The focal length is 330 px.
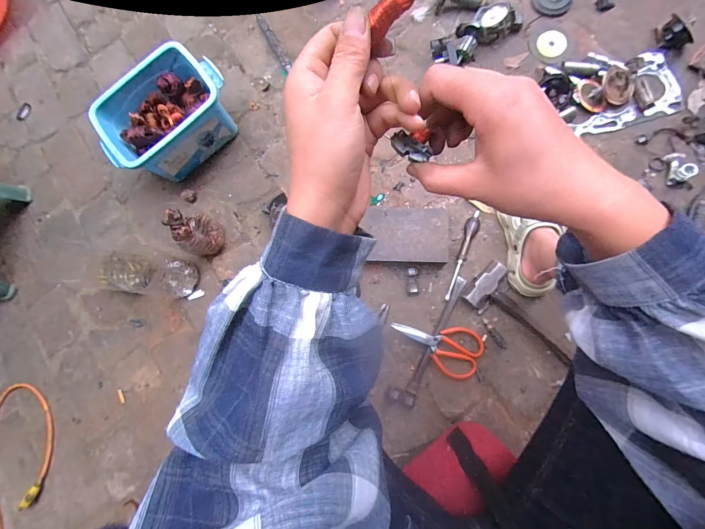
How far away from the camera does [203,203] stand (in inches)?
32.25

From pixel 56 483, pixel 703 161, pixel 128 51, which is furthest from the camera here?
pixel 128 51

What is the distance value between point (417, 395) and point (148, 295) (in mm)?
661

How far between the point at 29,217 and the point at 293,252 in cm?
108.2

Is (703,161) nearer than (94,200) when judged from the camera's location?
Yes

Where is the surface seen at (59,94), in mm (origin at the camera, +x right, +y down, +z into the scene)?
(-817, -475, 928)

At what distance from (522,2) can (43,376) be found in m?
1.477

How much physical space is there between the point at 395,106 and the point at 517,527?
18.18 inches

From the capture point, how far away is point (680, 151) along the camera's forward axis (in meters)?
0.704

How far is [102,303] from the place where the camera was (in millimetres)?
831

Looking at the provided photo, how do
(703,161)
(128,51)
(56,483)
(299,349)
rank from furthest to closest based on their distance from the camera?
(128,51)
(56,483)
(703,161)
(299,349)

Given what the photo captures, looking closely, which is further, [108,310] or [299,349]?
[108,310]

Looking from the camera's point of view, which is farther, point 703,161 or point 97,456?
point 97,456

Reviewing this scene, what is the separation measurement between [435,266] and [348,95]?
613 millimetres

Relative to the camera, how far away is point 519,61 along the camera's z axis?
0.782 meters

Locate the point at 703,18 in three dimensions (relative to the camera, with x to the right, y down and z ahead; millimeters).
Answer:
(761, -532, 719)

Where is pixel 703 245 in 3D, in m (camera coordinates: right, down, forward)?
(0.198, -0.011, 0.187)

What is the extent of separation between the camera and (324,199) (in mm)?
194

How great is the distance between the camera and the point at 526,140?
7.64 inches

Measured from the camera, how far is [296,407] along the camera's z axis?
0.642ft

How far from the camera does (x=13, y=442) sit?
804mm

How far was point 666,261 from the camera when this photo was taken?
0.619ft

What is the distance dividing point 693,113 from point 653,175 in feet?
0.491
